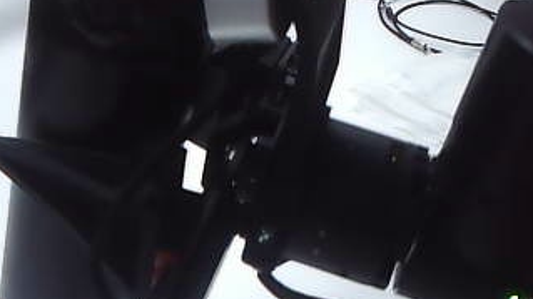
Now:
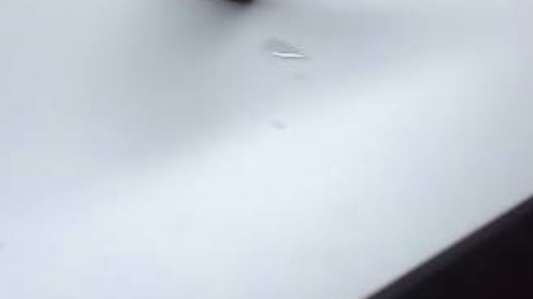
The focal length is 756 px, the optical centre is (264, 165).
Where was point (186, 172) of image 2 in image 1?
out of view
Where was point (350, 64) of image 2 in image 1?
out of view
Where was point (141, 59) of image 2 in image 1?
out of view
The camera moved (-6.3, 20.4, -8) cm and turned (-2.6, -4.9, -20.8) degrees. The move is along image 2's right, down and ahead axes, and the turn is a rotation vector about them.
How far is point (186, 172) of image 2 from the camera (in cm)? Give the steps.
In image 1: out of view, so can't triangulate
Depth by eye ~ 34.5 cm
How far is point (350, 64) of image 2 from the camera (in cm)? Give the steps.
In image 1: out of view, so can't triangulate
Depth by eye ~ 47.2 cm
